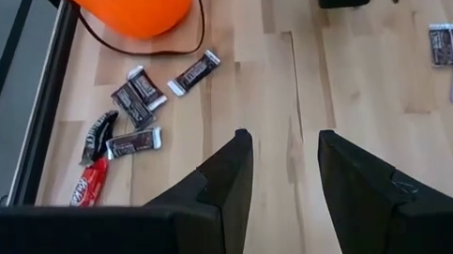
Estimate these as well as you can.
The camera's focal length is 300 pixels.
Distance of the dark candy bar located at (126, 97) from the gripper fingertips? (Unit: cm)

Approximately 38.4 centimetres.

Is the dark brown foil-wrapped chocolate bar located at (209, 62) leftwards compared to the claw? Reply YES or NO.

YES.

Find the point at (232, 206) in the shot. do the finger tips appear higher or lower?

Higher.

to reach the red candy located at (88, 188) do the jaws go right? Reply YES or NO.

NO.

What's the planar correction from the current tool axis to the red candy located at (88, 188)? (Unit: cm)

22.8 centimetres left / 19.4 centimetres down.

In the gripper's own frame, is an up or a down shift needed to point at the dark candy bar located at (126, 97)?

Down.

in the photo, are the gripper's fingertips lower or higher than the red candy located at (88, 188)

Higher.

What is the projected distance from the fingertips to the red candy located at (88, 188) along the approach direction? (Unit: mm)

Approximately 221 millimetres.

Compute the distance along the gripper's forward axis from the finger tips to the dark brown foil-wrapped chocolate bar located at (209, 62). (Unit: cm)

Approximately 33.7 centimetres.

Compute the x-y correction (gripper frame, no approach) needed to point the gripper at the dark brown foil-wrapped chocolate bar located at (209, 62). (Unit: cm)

8.3 centimetres left / 5.8 centimetres down.

